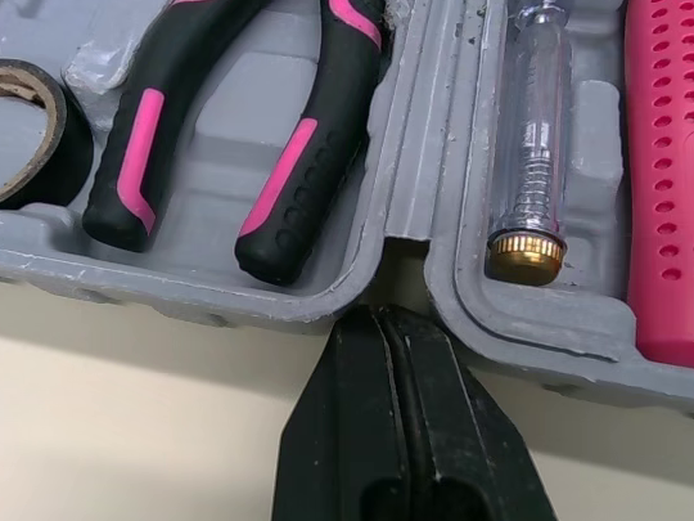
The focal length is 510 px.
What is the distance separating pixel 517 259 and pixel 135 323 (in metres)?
0.075

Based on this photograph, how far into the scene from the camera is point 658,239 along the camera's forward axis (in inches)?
3.62

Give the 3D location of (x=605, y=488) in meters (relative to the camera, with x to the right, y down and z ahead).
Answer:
(0.046, 0.040, 0.088)

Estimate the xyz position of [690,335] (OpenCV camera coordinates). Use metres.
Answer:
(0.055, 0.012, 0.082)

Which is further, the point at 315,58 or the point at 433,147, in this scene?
the point at 315,58

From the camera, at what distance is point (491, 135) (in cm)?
9.5

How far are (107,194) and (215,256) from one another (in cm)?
2.3

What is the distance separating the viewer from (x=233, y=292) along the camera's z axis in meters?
0.084

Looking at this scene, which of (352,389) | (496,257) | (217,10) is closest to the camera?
(352,389)

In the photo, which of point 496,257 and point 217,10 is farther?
point 217,10

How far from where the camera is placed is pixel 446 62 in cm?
10.2

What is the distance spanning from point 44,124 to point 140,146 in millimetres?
30

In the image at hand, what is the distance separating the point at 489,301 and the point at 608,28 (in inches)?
3.26

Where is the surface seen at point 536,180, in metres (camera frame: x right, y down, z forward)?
(0.037, -0.016, 0.100)

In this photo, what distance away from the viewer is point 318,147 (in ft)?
0.318

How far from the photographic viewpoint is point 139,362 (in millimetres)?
99

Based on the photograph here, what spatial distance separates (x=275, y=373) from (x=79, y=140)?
66mm

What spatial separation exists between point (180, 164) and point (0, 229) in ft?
0.119

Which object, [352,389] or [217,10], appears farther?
[217,10]

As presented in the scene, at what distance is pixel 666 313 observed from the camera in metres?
0.085

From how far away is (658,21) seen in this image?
0.364 ft

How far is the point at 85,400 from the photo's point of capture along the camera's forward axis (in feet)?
0.316

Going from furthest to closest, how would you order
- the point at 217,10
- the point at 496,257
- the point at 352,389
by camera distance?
the point at 217,10 → the point at 496,257 → the point at 352,389
